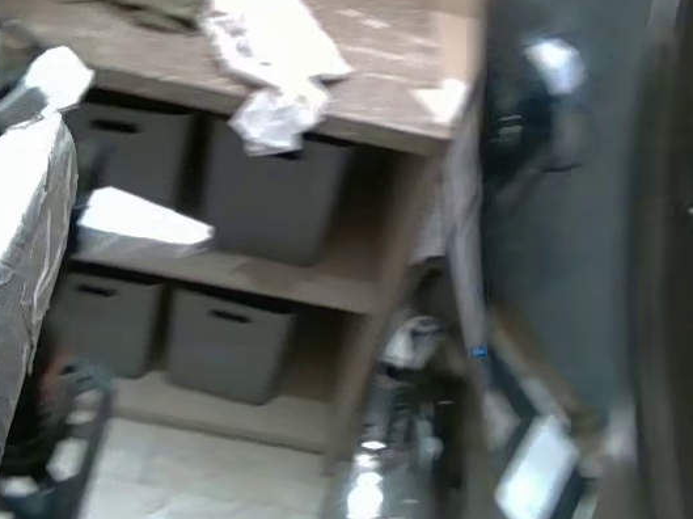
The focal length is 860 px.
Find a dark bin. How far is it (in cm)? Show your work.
Pixel: (270, 194)
Endpoints: (204, 184), (335, 205)
Apparent size = √((335 - 204)² + (205 - 184)²) = 133 px
True size ≈ 22.4 cm
Depth = focal length × true size / apparent size = 860 × 22.4 / 133 = 144.8 cm
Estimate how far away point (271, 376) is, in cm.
170.8
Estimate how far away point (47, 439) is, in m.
0.59
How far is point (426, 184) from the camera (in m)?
1.32
